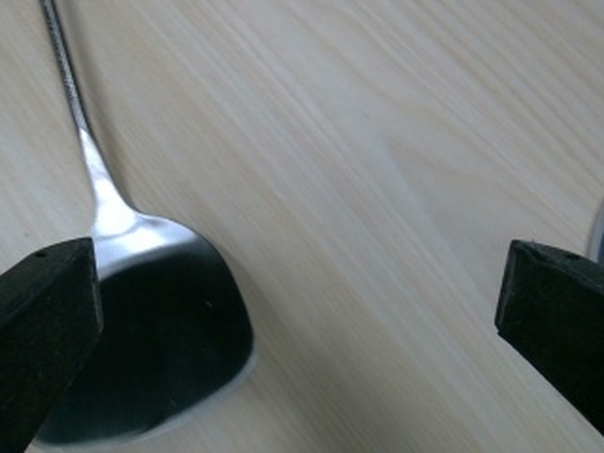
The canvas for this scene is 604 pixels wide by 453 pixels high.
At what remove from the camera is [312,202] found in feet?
0.566

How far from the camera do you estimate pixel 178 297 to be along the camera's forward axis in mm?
160

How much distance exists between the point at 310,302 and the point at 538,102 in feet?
0.436

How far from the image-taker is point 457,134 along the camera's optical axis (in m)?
0.183

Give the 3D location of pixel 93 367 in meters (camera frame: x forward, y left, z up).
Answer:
(0.151, 0.081, -0.055)

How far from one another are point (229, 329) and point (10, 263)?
0.311 feet

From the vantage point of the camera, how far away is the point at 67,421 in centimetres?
14.5

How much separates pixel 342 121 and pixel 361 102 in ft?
0.040

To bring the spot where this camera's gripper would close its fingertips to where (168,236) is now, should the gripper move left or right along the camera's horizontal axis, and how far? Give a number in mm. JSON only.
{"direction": "left", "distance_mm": 52}

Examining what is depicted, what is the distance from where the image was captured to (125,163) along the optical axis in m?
0.169

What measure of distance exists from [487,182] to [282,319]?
4.07 inches

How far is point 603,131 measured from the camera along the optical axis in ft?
0.619

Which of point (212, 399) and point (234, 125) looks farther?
point (234, 125)

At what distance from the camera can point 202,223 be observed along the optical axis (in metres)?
0.167

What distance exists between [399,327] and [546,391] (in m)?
0.060

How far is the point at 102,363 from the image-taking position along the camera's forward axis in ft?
0.500

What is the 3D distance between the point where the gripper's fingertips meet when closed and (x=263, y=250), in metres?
0.056

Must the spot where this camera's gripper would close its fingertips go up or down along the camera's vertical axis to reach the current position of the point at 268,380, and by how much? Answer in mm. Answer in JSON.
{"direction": "down", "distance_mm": 53}

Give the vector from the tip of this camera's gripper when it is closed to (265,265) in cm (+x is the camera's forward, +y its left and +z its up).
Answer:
(5.3, 1.3, -0.9)

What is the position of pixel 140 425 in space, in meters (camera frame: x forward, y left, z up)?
(0.150, 0.062, -0.076)

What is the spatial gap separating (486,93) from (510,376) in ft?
0.388

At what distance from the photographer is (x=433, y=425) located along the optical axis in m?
0.160

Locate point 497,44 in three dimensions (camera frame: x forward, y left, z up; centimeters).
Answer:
(19.3, -8.7, 8.2)

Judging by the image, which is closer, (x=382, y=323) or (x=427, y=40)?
(x=382, y=323)

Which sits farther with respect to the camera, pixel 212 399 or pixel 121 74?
pixel 121 74
